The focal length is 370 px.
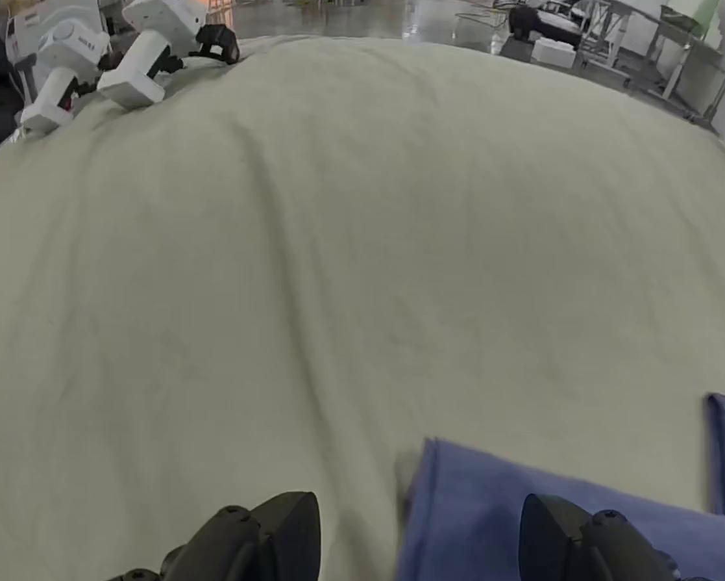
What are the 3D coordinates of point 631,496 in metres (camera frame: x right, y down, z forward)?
(0.100, 0.076, 0.098)

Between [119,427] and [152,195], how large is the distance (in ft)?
0.56

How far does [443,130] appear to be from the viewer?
0.936 feet

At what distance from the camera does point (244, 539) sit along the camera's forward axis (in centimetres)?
6.8

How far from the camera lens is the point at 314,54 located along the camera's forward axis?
1.532 feet

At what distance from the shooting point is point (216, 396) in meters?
0.13

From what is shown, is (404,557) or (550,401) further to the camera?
(550,401)

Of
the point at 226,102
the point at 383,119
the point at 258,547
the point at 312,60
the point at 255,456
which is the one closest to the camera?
the point at 258,547

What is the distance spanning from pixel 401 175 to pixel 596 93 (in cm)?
43.2

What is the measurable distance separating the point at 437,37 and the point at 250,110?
3.16 m

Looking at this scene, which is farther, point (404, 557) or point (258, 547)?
point (404, 557)

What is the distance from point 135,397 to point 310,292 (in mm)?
90

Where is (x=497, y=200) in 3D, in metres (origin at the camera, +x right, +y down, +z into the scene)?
(0.083, -0.059, 0.218)

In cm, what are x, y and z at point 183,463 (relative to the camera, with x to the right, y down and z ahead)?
(-6.8, 5.9, 11.6)

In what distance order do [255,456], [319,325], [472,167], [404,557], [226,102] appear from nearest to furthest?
[404,557] → [255,456] → [319,325] → [472,167] → [226,102]

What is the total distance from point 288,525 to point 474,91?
0.42 meters

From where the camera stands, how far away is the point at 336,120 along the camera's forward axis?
0.30 meters

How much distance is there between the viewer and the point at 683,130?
1.304 ft

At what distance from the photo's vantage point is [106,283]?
0.18 meters

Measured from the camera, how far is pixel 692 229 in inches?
8.49

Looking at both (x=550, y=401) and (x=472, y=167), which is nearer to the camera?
(x=550, y=401)

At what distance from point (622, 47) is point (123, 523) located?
5466 mm

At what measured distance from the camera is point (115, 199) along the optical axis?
0.776 ft
